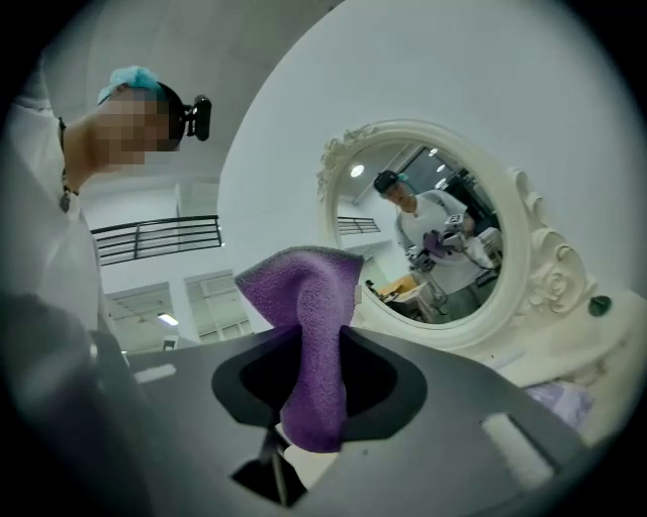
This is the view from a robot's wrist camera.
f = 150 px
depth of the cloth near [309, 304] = 10 centimeters
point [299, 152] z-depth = 60 centimeters
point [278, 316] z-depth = 11 centimeters
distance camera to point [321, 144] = 50 centimeters
